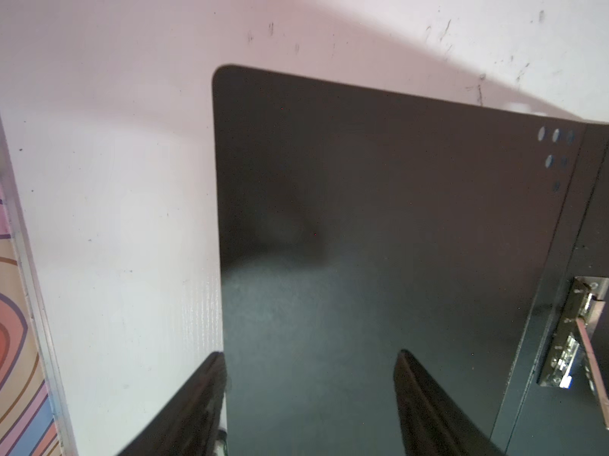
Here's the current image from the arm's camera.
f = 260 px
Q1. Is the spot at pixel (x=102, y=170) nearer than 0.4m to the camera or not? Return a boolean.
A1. True

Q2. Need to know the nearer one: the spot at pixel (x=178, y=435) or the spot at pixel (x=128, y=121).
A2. The spot at pixel (x=178, y=435)

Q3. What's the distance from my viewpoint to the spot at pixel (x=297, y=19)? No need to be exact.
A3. Around 0.15m

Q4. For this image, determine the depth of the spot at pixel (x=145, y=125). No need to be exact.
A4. Around 0.16m

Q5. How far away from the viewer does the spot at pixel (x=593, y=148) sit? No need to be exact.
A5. Around 0.17m

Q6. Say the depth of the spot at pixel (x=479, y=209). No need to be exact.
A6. Around 0.18m

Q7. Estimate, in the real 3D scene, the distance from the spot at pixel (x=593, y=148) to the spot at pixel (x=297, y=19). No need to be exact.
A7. Around 0.21m

